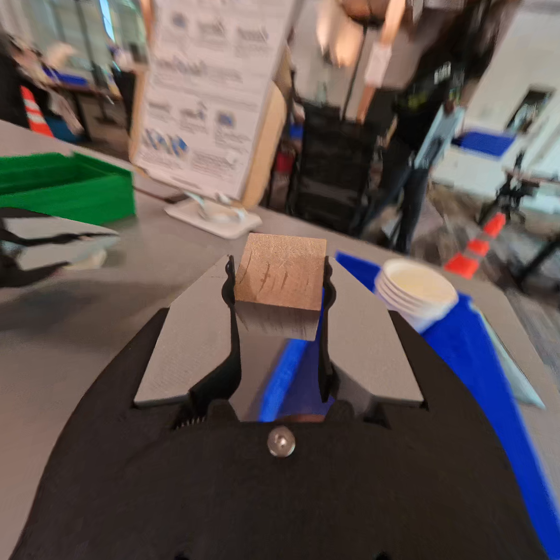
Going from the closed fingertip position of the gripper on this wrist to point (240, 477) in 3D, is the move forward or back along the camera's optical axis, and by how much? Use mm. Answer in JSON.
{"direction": "back", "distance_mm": 108}

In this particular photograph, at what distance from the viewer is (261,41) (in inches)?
16.59

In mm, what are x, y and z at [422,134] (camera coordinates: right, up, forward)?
(868, 882, 1429)

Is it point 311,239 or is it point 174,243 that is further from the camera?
point 174,243

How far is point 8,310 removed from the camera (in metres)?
0.328

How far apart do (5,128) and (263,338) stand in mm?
1509

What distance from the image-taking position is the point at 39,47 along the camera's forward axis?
4.658 metres

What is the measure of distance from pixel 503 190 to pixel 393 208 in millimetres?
1540

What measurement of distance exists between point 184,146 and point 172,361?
1.822ft

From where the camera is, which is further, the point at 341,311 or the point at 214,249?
the point at 214,249

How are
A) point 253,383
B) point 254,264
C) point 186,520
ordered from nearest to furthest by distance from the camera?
point 186,520, point 254,264, point 253,383

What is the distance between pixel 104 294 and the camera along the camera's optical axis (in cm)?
37.8

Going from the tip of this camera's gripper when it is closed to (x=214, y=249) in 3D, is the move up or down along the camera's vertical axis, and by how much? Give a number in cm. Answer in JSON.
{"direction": "up", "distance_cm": 5.4}

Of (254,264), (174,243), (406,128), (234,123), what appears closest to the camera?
(254,264)

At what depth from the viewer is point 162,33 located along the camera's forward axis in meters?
0.473

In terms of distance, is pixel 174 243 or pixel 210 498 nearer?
pixel 210 498

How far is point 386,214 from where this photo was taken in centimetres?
327.6

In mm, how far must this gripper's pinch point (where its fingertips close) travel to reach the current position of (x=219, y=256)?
384

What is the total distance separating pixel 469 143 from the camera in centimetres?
165.0

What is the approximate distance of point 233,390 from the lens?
0.251 ft

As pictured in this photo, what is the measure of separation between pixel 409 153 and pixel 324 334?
1.865 meters

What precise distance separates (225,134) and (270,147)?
10.0cm

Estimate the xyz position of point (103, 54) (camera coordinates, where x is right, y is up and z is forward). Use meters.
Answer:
(-3.722, 4.758, 4.968)

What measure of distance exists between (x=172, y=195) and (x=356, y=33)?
6.789 metres

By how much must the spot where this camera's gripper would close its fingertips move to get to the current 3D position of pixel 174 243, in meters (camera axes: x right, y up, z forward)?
(-0.235, 0.068, 0.371)

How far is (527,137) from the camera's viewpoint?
4740mm

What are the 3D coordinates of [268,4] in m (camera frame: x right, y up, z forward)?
(-0.021, 0.484, 0.413)
